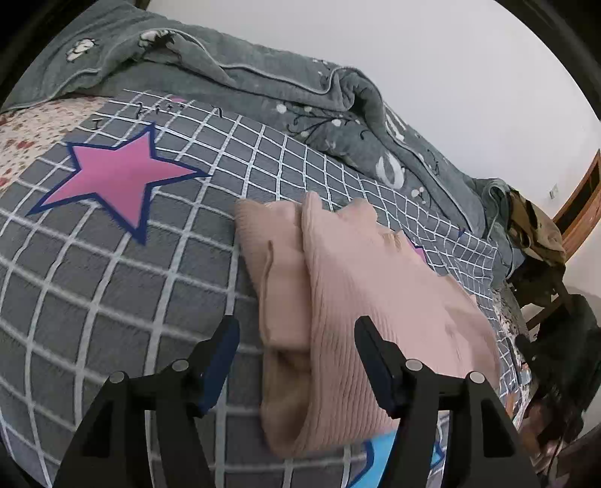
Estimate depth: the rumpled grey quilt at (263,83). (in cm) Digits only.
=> 32.1
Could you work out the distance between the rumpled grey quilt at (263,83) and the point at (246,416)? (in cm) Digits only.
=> 46.1
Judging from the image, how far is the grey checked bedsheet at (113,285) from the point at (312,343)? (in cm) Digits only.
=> 12.4
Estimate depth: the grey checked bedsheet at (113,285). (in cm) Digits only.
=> 10.8
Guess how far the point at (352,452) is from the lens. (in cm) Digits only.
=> 11.6
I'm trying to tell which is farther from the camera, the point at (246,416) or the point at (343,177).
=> point at (343,177)
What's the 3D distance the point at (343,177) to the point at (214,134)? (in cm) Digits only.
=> 24.2
